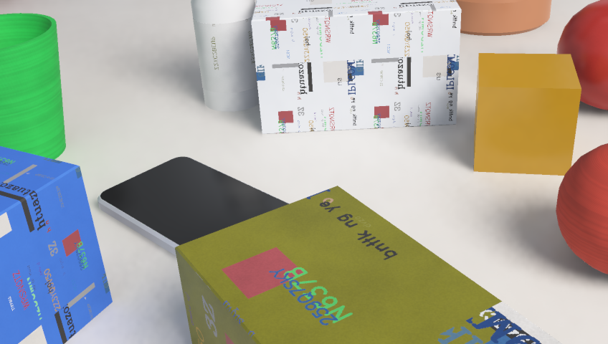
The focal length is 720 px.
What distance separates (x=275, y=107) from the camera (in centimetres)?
49.4

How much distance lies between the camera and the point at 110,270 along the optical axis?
37.4 cm

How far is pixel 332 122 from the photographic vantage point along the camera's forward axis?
0.498 meters

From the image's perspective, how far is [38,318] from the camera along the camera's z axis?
0.309 m

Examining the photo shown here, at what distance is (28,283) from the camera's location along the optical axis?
300 mm

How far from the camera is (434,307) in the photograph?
241mm

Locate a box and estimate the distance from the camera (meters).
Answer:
(355, 64), 0.477 meters

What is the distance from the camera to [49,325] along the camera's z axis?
315 mm

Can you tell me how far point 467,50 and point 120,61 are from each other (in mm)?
309

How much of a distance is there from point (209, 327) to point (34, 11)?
0.653m

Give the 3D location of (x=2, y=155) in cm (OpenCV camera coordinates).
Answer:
(-13.6, -0.7, 32.5)

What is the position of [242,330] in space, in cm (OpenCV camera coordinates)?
(-2.0, 5.3, 24.0)

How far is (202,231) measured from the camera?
386mm

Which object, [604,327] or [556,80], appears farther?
[556,80]

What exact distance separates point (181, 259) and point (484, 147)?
0.222 metres

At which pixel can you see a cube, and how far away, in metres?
(525, 113), 0.415 metres

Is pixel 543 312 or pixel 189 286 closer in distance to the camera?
pixel 189 286

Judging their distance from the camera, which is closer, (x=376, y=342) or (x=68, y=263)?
(x=376, y=342)

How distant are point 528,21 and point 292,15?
0.276 metres
